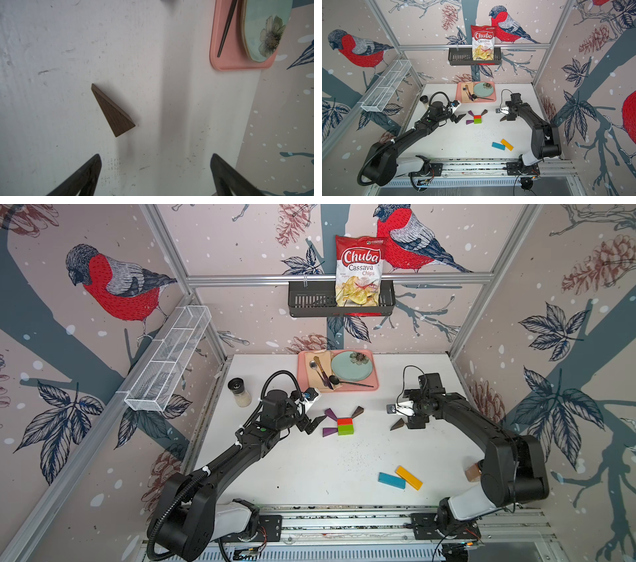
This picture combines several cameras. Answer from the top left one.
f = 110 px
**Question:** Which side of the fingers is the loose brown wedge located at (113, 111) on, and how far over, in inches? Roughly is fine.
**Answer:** left 2 in

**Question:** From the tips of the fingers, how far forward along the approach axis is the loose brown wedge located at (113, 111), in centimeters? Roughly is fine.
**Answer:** approximately 4 cm

